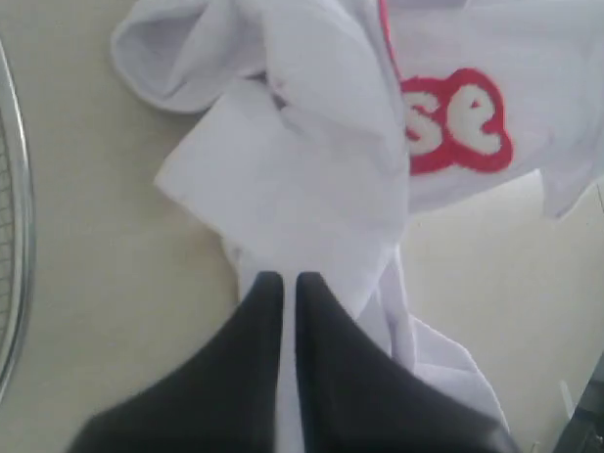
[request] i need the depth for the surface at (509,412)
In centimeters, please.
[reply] The surface at (509,412) sits about 51.4 centimeters away.
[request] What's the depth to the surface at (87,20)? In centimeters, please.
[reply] 26.3 centimeters from the camera.
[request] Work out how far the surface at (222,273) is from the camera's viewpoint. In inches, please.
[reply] Maybe 12.0 inches.
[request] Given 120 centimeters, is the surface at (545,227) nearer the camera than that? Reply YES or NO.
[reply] YES
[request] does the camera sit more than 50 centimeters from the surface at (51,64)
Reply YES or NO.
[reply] NO
